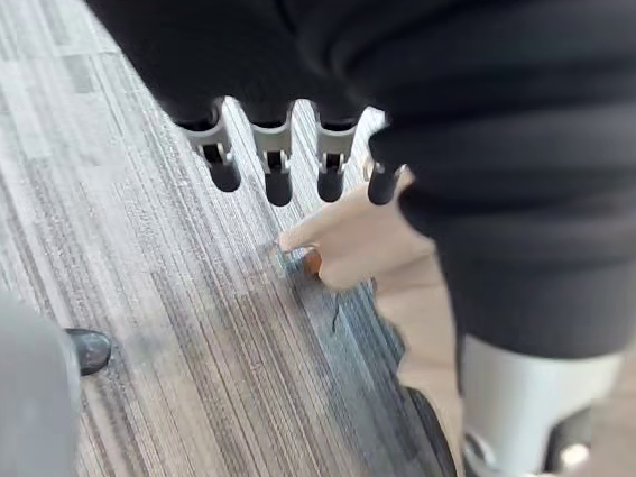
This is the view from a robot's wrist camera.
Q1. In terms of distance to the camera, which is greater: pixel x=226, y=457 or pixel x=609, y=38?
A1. pixel x=226, y=457

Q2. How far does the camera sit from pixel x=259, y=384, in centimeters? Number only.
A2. 57.9

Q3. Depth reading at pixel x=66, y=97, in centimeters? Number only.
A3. 56.2

